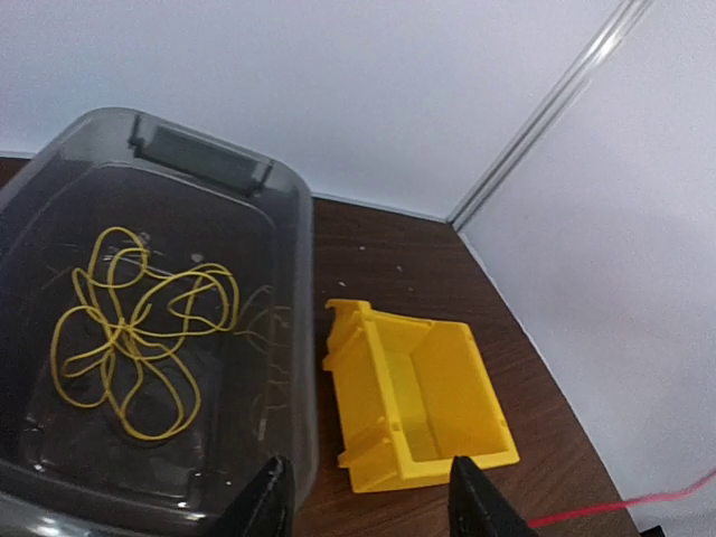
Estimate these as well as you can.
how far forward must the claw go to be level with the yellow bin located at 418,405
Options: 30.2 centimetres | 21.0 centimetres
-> 21.0 centimetres
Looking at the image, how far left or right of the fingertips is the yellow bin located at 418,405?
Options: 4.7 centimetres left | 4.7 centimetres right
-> 4.7 centimetres right
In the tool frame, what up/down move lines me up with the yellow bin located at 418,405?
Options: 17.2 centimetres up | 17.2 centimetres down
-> 17.2 centimetres down
